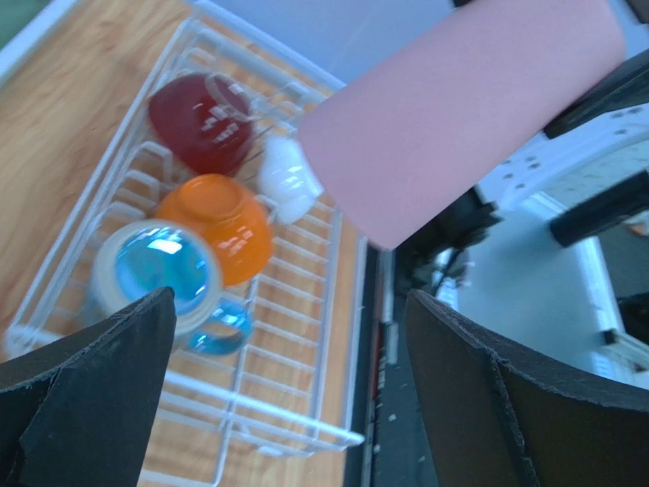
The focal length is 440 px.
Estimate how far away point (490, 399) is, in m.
0.084
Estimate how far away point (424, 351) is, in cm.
12.5
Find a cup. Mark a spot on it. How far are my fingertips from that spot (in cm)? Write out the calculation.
Where the fingertips would meet: pixel (289, 303), depth ≈ 14.9 cm
Cup: pixel (462, 101), depth ≈ 19.0 cm
Forward = object depth - fingertip depth = 19.0 - 14.9 = 4.1 cm
Right of the fingertips ≈ 7.5 cm
Down from the fingertips ≈ -8.2 cm
Total distance = √(forward² + right² + down²) = √(4.1² + 7.5² + (-8.2)²) = 11.8 cm
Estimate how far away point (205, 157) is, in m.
0.419
